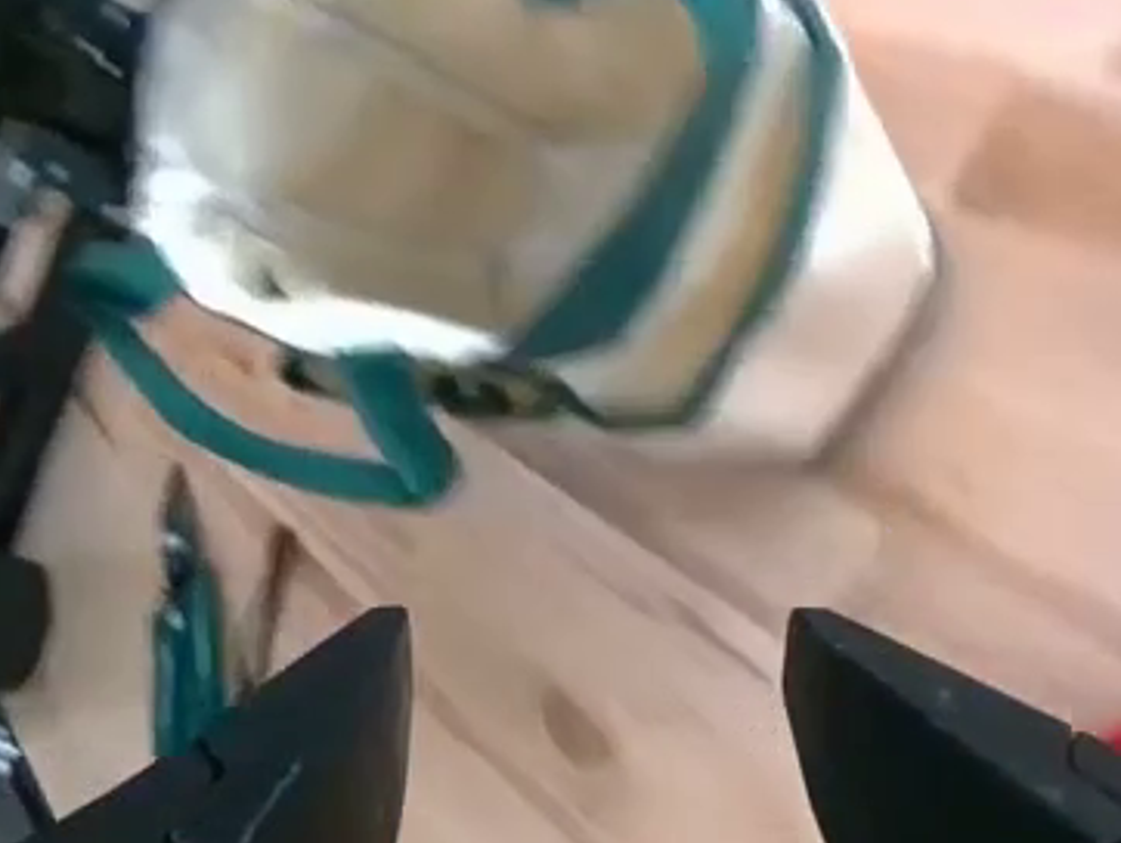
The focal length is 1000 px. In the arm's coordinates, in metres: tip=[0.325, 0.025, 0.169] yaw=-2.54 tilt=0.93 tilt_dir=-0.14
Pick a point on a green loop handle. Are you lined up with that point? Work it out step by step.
Green loop handle: at (119, 280)
Going straight down, the gripper lands at: (1101, 663)
Error right in the picture ~ -0.188 m
Error up in the picture ~ 0.102 m
Picture right, in the arm's axes = (cos(yaw), sin(yaw)) = (cos(-2.54), sin(-2.54)) = (-0.824, -0.566)
Picture up, in the arm's axes = (-sin(yaw), cos(yaw)) = (0.566, -0.824)
Move = error right * picture right + error up * picture up = -0.188 * (-0.824, -0.566) + 0.102 * (0.566, -0.824) = (0.213, 0.022) m
Goal = tip + move = (0.325, 0.025) + (0.213, 0.022) = (0.538, 0.047) m
Distance to move = sqrt(0.213**2 + 0.022**2) = 0.214 m
Lined up (within 0.02 m)? 0.214 >= 0.02, so no
